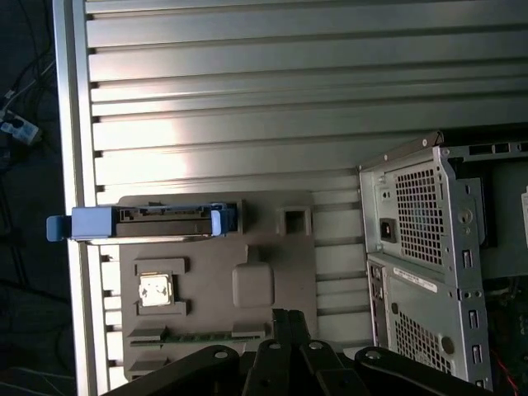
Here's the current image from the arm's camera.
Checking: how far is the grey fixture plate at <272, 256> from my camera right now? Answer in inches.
Roughly 14.5 inches
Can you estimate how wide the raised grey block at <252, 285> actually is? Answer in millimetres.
Roughly 29 millimetres
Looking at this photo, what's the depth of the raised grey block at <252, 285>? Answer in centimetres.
Roughly 22.8 centimetres
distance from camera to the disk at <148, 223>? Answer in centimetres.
Roughly 21.7 centimetres
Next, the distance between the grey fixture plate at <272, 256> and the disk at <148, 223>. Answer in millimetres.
Roughly 181 millimetres
